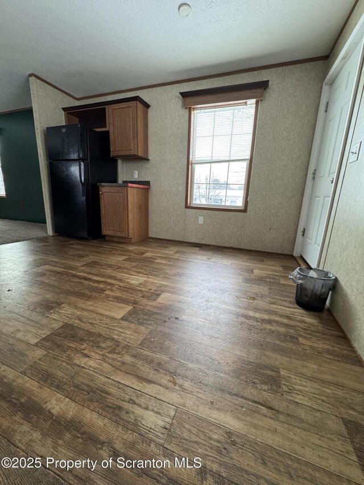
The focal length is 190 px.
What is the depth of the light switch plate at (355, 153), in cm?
133.5
